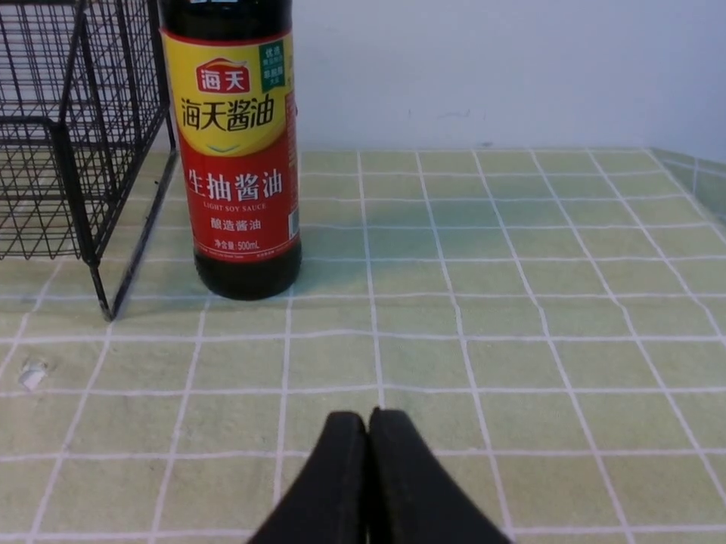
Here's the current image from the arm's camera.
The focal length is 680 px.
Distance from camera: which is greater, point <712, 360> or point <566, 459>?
Point <712, 360>
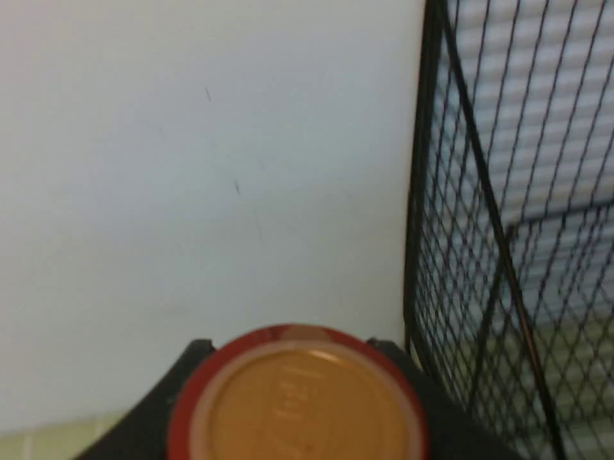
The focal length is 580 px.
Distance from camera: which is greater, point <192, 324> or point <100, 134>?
Point <192, 324>
